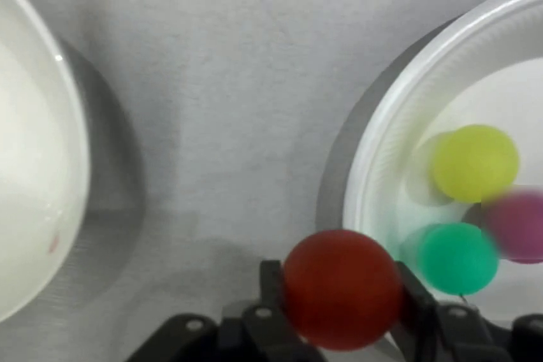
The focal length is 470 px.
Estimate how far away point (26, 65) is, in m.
0.23
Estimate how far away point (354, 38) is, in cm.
24.3
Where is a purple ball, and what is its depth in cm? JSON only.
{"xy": [529, 226], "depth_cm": 24.0}
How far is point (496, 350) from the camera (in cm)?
10.1
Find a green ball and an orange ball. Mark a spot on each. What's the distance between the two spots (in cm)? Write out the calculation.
Green ball: at (459, 259), depth ≈ 24.4 cm
Orange ball: at (342, 299), depth ≈ 14.2 cm
Gap across the image ≈ 8.3 cm
Depth gap = 24.4 - 14.2 = 10.2 cm
Distance = √(gap across the image² + depth gap²) = √(8.3² + 10.2²) = 13.2 cm
